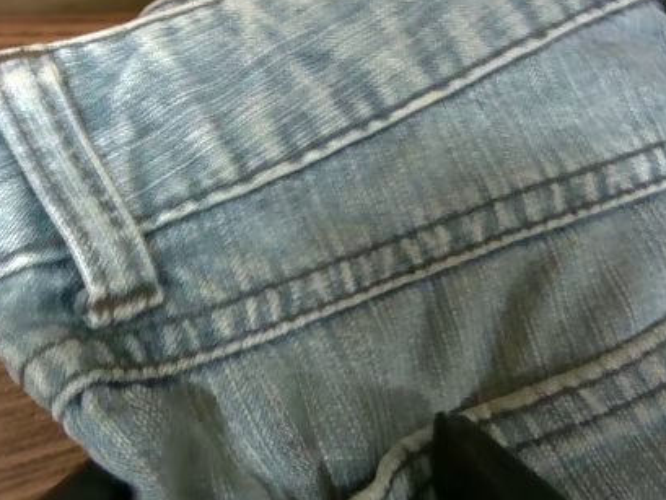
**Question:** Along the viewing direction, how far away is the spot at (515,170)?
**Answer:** 10.0 centimetres

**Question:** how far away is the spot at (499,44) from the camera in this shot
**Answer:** 10.7 centimetres

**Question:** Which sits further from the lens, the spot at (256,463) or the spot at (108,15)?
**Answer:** the spot at (108,15)

